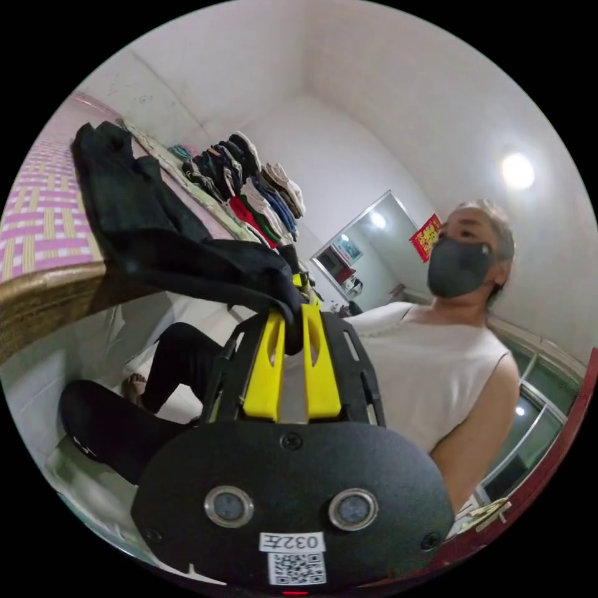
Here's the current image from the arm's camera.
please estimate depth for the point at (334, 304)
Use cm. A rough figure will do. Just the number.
203
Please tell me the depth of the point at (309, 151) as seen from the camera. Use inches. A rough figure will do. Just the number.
63
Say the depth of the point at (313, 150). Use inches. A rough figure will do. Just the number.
63
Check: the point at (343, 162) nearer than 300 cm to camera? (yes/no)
yes
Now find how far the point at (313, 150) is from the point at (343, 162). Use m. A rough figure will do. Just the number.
0.39
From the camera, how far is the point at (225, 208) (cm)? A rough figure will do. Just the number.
79
